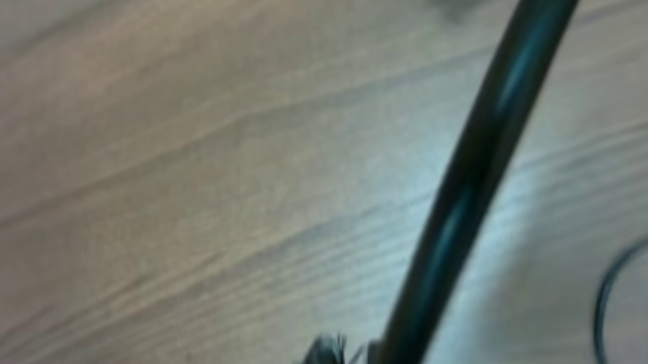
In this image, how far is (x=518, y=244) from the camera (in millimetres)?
310

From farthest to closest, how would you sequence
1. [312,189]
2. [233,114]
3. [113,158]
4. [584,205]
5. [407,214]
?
[113,158] > [233,114] > [312,189] > [407,214] > [584,205]

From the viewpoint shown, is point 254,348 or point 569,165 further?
point 254,348

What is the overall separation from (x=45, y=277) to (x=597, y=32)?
0.48 m

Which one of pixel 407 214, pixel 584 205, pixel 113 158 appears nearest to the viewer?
pixel 584 205

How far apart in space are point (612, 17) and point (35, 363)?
1.749ft

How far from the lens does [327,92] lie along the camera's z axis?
371 mm

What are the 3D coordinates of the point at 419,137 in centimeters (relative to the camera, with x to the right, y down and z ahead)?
(6.8, -3.2, 34.2)

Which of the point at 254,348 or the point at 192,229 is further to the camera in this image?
the point at 192,229

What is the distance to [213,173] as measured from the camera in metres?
0.40

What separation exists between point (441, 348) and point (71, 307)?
1.041 feet

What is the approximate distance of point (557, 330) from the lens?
29.6 cm

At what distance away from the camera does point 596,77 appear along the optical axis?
0.30 meters

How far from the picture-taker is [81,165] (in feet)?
1.47

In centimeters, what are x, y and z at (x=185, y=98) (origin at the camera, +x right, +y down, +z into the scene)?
(-11.5, -7.0, 41.7)

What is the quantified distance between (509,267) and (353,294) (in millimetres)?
109

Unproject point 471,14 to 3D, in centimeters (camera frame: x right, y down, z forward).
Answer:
(10.5, -11.9, 33.8)

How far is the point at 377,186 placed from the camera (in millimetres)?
349

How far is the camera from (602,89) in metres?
0.30

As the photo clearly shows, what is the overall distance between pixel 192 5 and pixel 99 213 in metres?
0.20

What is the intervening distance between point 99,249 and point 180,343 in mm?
112

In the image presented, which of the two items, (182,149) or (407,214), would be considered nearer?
(407,214)

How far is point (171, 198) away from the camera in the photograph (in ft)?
1.34
